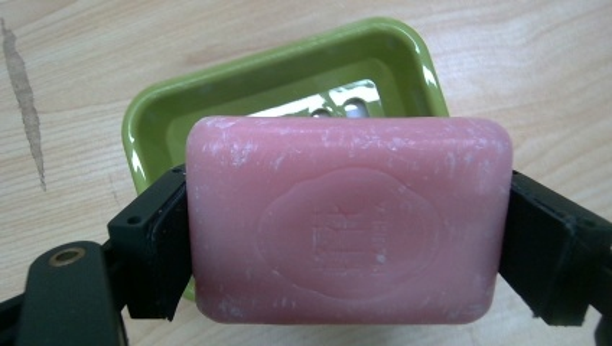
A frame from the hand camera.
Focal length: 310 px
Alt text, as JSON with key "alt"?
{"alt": "A black gripper holds a pink bar of soap above a green dish on a wooden surface."}
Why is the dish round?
It's rectangular, with rounded corners.
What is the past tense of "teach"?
Taught
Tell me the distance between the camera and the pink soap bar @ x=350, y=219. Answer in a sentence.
The z-distance from the camera to the pink soap bar @ x=350, y=219 is 70 millimetres.
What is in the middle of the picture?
It is a pink bar of soap.
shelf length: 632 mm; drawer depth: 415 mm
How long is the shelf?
The shelf is 632 mm long.
